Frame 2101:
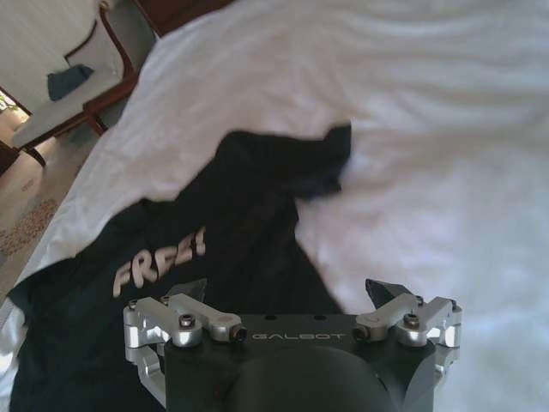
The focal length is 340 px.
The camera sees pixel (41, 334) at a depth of 20.6 in.
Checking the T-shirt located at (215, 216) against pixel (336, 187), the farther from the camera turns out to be the T-shirt located at (215, 216).
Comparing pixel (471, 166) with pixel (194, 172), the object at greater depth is pixel (194, 172).
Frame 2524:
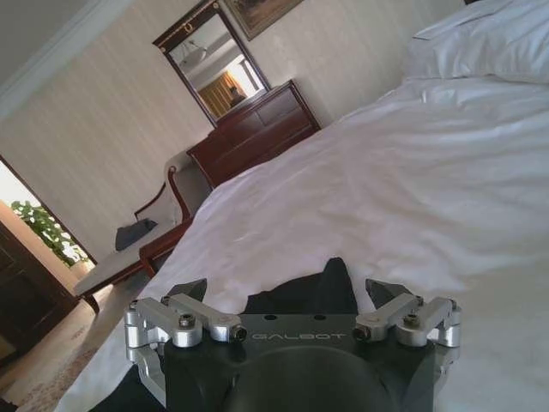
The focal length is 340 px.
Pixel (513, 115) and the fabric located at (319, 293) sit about 17.5 in from each other.
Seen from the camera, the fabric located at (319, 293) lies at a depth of 17.0 in.
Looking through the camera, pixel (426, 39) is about 44.8 in away.
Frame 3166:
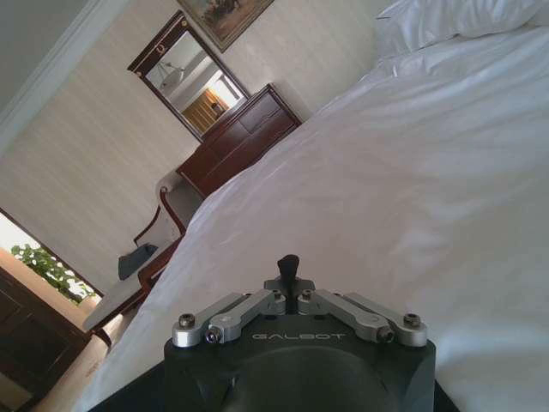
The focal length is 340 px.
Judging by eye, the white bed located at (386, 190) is 17.2 in from the camera.
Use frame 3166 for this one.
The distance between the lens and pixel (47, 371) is 156.9 in.
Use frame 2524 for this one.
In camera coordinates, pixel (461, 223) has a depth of 16.2 in.
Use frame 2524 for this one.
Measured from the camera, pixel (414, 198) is 20.2 in away.
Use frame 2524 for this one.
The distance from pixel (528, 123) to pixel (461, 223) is 9.1 in.
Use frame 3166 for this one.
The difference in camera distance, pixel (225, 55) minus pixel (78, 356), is -45.0 in.
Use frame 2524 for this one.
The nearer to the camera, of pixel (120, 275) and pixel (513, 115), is pixel (513, 115).
